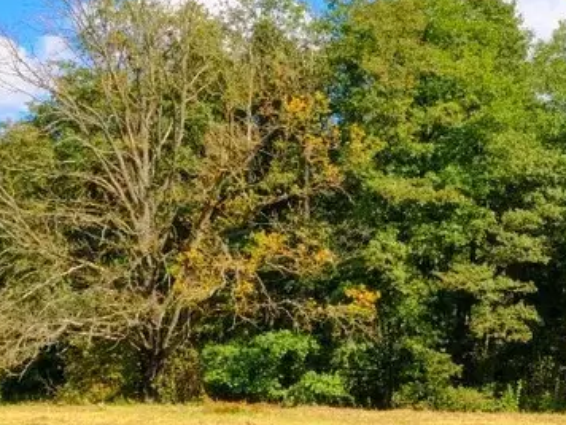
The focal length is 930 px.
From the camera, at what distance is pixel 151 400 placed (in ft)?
96.4

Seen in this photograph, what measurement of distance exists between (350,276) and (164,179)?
6.80 metres

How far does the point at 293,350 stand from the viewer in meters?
28.0

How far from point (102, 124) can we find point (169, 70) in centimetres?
270

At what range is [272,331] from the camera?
28.4m

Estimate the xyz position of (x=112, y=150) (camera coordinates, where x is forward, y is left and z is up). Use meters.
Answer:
(30.08, 5.18, 1.87)

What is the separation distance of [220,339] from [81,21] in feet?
34.1

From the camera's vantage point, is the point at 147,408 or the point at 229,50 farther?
the point at 229,50

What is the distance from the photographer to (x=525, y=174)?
86.8ft

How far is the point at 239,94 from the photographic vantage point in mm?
29181

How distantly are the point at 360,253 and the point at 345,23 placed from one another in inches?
298

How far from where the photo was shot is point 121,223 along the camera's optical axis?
29.0 m

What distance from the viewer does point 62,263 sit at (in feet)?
94.0

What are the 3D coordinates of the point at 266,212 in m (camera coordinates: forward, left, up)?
(29.80, 0.47, -0.02)

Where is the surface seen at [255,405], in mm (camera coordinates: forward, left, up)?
(25883, 750, -5369)

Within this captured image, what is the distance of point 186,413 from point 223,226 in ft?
24.9

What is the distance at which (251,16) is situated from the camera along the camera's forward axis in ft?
101

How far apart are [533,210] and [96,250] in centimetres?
1378

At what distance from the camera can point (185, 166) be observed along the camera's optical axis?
29496mm
